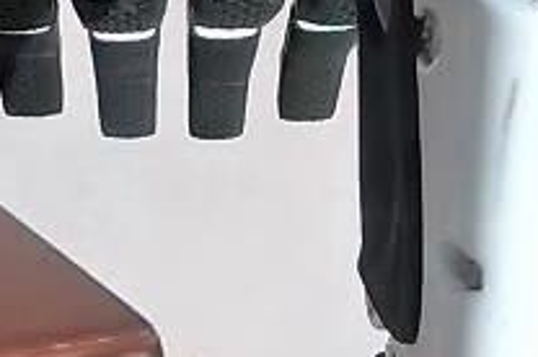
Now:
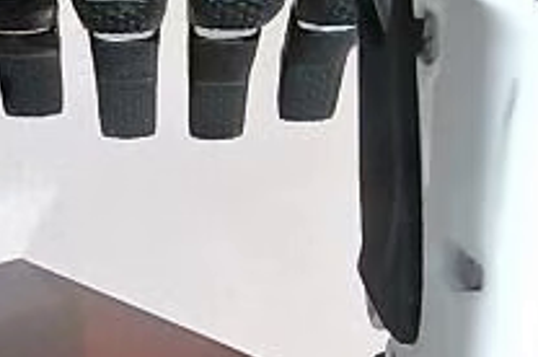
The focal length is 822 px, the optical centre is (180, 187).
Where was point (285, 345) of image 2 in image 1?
[163, 301]
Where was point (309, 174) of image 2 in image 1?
[235, 139]
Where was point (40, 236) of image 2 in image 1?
out of view
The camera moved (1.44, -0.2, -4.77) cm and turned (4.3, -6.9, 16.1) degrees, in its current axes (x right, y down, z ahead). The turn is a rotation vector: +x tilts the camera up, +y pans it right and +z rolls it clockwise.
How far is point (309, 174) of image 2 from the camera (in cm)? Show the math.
Same point in image 1: (235, 139)
Lens distortion: small
Without the rotation = (235, 139) rotated by (-4.3, 6.9, -16.1) degrees = (327, 172)
Shift in x = 327 - 309 = 18 px
Pixels from centre = 327 - 180 = 147 px
Depth = (focal length * move right - pixels from centre * move ahead) / shift = (822 * 1.44 - 147 * (-4.77)) / 18 = (1183.68 - (-701.19)) / 18 = 1884.87 / 18 = 104.7 cm
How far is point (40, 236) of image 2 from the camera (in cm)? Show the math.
Same point in image 1: out of view, so can't triangulate
Estimated depth ~ 82.2 cm
